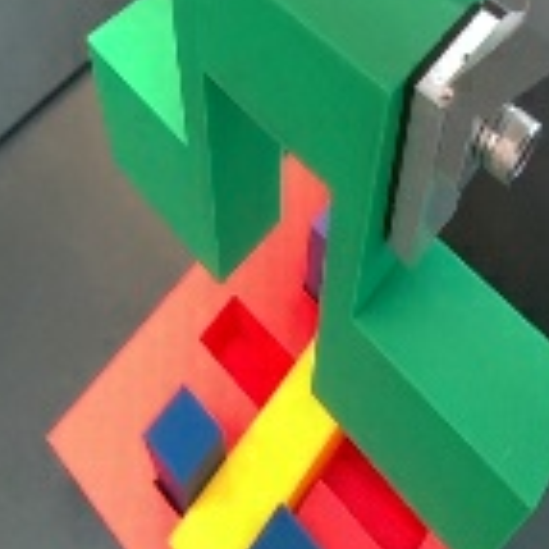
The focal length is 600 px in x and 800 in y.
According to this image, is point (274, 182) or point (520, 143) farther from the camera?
point (274, 182)

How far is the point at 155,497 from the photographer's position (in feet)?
1.160

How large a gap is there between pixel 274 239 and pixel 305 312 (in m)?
0.049

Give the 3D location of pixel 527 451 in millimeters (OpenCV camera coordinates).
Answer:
(57, 30, 135)

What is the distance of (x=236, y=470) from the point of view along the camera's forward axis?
0.332 meters

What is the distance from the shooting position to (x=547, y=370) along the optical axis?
144 mm

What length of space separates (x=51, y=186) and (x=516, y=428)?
447 millimetres

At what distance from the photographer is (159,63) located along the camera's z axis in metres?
0.187

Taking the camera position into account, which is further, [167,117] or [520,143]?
[167,117]

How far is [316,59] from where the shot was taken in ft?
0.370

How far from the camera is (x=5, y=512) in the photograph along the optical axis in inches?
15.79

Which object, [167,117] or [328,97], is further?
[167,117]

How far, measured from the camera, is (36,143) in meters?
0.520

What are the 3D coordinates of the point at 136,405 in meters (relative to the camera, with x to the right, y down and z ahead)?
(-0.086, 0.061, 0.375)

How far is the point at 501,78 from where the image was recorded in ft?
0.326

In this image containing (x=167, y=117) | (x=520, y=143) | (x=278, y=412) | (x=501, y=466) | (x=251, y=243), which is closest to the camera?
(x=520, y=143)

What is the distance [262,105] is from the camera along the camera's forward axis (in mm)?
134

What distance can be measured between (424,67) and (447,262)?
0.190 ft

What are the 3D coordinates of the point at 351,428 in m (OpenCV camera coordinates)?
(0.023, 0.034, 0.177)

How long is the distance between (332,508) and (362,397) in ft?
0.674

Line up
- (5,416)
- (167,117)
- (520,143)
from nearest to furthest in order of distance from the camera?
(520,143) < (167,117) < (5,416)

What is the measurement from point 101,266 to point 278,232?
0.487 ft

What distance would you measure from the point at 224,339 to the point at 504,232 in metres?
0.212
